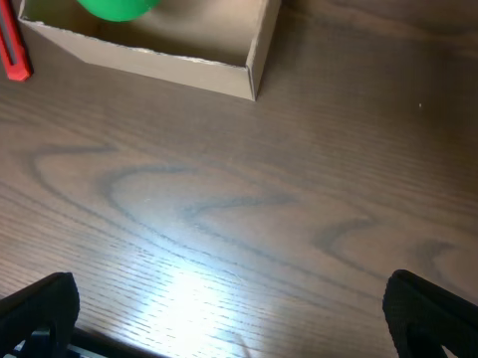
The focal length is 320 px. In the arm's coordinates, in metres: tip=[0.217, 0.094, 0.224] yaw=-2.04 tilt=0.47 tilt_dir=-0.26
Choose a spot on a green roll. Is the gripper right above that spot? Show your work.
Green roll: at (119, 14)
Where the gripper would land: (255, 220)
Gap right in the picture ~ -0.102 m
Gap up in the picture ~ 0.167 m
Picture right, in the arm's axes = (cos(yaw), sin(yaw)) = (cos(-2.04), sin(-2.04)) = (-0.452, -0.892)
Picture up, in the arm's axes = (-sin(yaw), cos(yaw)) = (0.892, -0.452)
Move = gap right * picture right + gap up * picture up = -0.102 * (-0.452, -0.892) + 0.167 * (0.892, -0.452) = (0.195, 0.015) m
Goal = tip + move = (0.217, 0.094) + (0.195, 0.015) = (0.412, 0.109) m
Distance to move = sqrt(0.195**2 + 0.015**2) = 0.196 m
Lined up (within 0.02 m)? 0.196 >= 0.02, so no
